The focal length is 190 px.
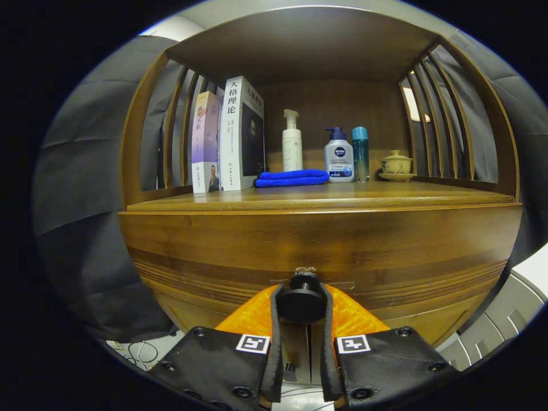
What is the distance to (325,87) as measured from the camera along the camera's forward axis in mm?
436

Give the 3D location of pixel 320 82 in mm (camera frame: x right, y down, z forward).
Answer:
(117, -431, 436)

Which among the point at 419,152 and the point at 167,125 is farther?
the point at 419,152

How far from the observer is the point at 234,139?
30.8cm

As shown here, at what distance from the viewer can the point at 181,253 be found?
0.662 ft

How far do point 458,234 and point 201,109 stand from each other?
0.454 meters

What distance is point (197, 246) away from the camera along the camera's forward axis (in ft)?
0.634

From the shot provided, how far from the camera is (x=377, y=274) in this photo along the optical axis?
0.146 metres

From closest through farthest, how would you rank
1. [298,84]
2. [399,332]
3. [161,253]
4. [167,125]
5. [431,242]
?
[399,332] < [431,242] < [161,253] < [167,125] < [298,84]

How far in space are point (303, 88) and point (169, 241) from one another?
0.555 meters

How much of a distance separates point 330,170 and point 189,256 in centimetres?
32.0

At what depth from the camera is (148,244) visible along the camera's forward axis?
218 mm

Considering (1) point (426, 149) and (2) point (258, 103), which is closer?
(1) point (426, 149)

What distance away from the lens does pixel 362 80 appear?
0.398 meters

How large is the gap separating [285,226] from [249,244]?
0.041m

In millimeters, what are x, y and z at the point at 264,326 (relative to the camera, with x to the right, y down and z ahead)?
(-9, 76, 84)

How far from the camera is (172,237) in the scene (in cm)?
20.2

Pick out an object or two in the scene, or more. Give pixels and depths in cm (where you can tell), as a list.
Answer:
- drawer knob (301, 302): 11.4 cm
- tabletop (318, 197)
